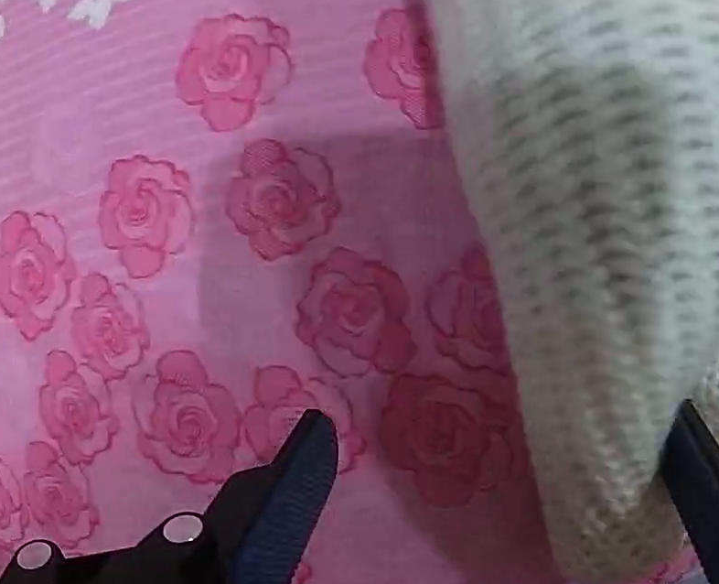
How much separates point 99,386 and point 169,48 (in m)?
0.091

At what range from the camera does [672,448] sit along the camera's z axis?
87mm

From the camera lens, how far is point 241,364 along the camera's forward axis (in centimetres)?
13.1

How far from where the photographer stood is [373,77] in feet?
0.429

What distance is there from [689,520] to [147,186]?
14.0 centimetres

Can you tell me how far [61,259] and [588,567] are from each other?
5.83 inches

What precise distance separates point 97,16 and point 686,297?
0.575 ft

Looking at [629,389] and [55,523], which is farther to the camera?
[55,523]

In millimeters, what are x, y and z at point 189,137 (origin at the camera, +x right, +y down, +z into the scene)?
(-44, -38, 136)

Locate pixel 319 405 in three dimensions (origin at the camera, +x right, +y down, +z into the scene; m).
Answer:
(-0.010, 0.025, 0.127)

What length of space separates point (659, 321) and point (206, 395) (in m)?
0.100

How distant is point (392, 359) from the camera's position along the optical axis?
0.126 meters

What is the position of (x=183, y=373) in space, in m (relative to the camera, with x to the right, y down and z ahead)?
(-0.043, 0.020, 0.133)

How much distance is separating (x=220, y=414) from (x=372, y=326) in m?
0.042

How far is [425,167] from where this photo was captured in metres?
0.126

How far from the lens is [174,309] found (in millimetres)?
133

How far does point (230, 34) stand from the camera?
0.138 m

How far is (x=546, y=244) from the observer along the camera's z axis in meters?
0.091

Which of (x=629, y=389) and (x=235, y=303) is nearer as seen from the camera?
(x=629, y=389)

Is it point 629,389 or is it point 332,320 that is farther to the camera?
point 332,320

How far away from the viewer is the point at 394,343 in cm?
12.6
